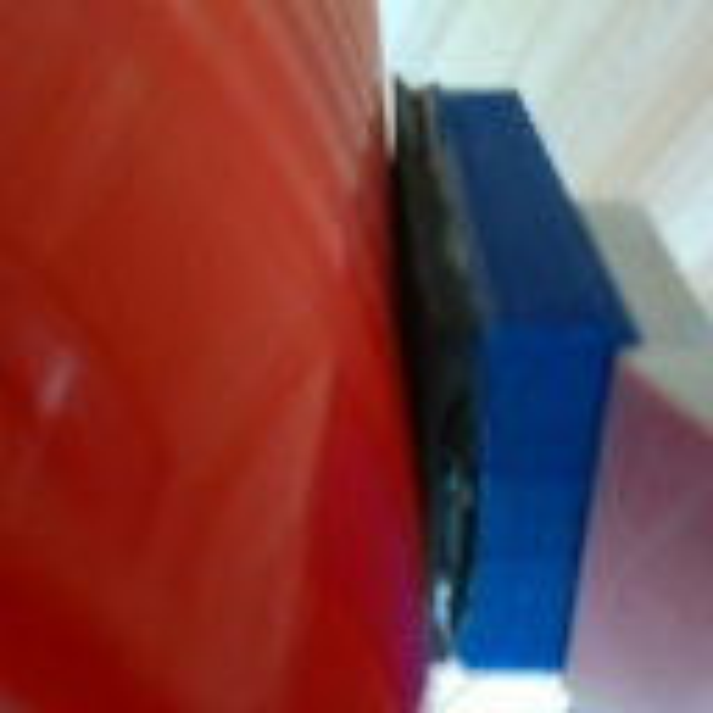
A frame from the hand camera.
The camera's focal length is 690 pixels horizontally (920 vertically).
How far into the scene is pixel (604, 147), counting from the camera?

I'd say 381 millimetres.

Distance from camera to pixel (481, 58): does it exceed 770 millimetres? Yes or no?

no

Give me the depth of pixel (465, 64).

351 millimetres, roughly.

Is pixel (615, 64) less than 830 millimetres out from the lens? Yes or no?

yes

What's the camera's distance to pixel (626, 175)?

391 millimetres, roughly.

Compute the depth of pixel (676, 114) in camera coordinates.

The depth is 369 millimetres.

Pixel (604, 181) is how far from the camera?

It's roughly 393 millimetres from the lens.

